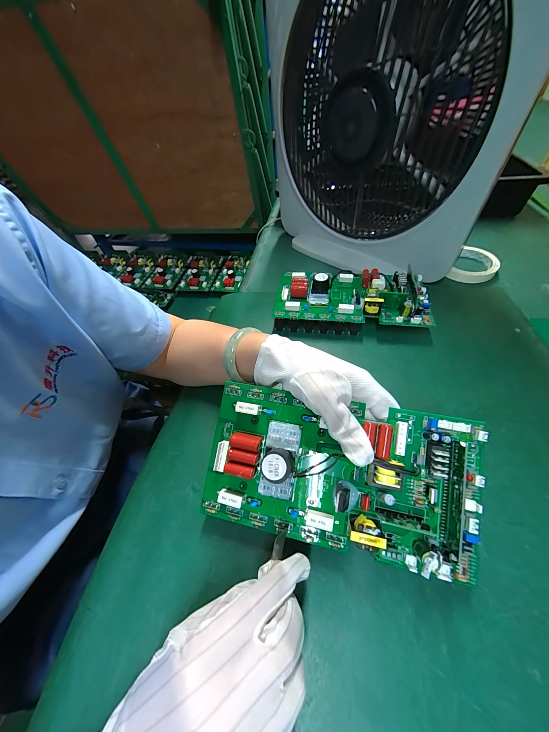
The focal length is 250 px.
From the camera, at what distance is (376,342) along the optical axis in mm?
376

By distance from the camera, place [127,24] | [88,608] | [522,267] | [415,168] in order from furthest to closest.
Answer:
1. [127,24]
2. [522,267]
3. [415,168]
4. [88,608]

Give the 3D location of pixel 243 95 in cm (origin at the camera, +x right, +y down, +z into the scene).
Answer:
(-7.1, -62.2, 58.1)

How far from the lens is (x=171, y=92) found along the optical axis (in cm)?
58.2

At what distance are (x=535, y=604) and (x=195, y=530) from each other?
11.35 inches

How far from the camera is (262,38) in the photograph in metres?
0.538

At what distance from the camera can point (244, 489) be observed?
23.4 cm

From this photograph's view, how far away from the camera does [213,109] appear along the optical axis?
23.48 inches

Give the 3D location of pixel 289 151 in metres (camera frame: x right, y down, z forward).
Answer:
(0.026, -0.392, 0.461)

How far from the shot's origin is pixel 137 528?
0.253 metres

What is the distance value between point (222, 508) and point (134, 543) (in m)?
0.096

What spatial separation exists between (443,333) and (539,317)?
0.153 meters

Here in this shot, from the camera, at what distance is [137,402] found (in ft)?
1.468

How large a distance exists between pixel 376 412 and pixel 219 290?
74.6cm

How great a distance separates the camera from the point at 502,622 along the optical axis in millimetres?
195

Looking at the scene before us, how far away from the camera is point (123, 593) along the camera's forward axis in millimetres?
221

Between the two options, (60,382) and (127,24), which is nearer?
(60,382)

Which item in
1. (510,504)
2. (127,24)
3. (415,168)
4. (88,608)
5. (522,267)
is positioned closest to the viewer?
(88,608)

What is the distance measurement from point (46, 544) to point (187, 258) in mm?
931

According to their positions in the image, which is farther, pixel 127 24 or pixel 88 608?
pixel 127 24

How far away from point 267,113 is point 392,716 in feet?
3.261

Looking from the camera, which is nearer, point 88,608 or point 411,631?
point 411,631

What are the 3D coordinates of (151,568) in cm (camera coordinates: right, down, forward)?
(-11.2, 18.5, 23.1)
